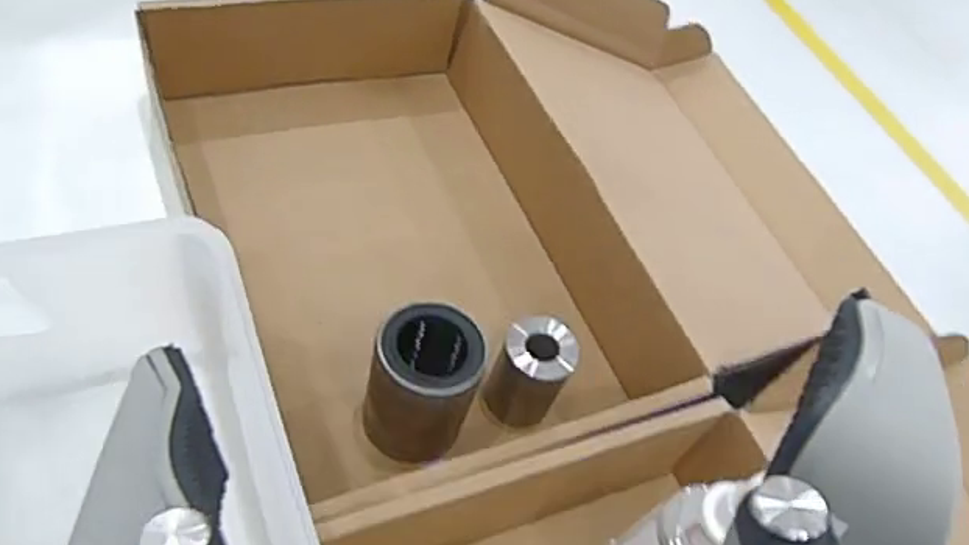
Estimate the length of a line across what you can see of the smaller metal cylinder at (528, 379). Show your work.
True size ≈ 6.4 cm
Opposite edges: (509, 426), (555, 317)
Size in pixels = √((555 - 509)² + (426 - 317)²) = 118 px
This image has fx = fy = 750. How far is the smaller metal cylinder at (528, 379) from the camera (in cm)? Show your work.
Depth = focal length × true size / size in pixels = 750 × 6.4 / 118 = 40.7 cm
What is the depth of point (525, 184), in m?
0.487
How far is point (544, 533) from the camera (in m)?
0.378
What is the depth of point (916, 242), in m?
1.665
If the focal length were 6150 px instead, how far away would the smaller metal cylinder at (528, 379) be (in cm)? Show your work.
Depth = focal length × true size / size in pixels = 6150 × 6.4 / 118 = 333.6 cm
